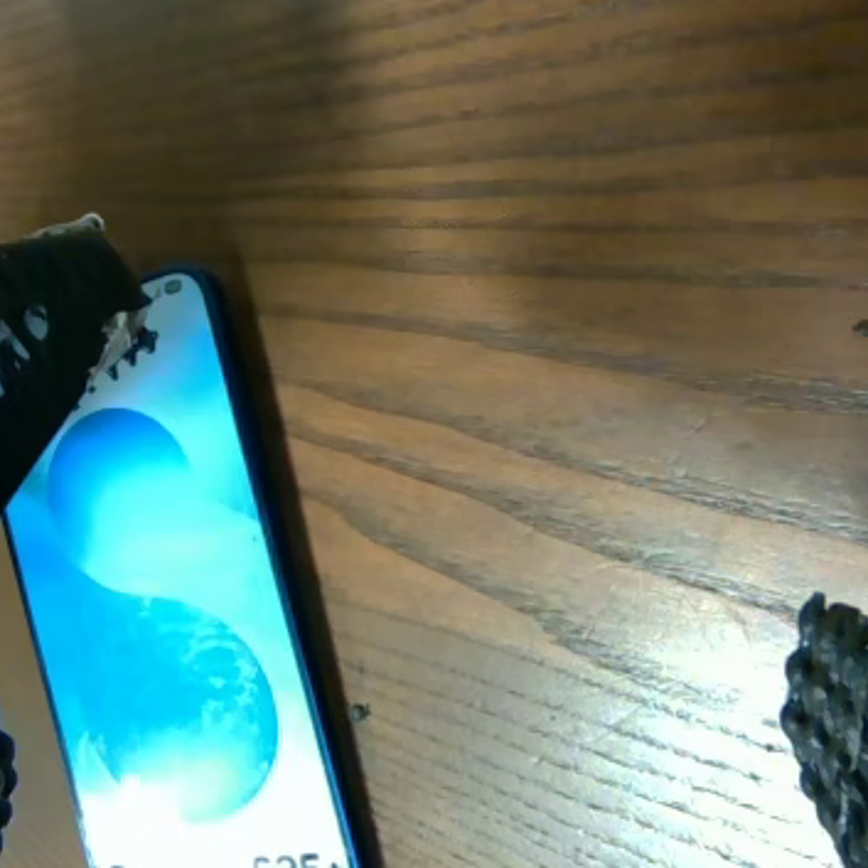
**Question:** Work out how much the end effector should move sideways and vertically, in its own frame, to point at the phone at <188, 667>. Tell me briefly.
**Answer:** The gripper should go 4.7 centimetres left and 7.1 centimetres down.

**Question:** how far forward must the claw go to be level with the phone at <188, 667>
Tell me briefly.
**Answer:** Approx. 8.7 centimetres.

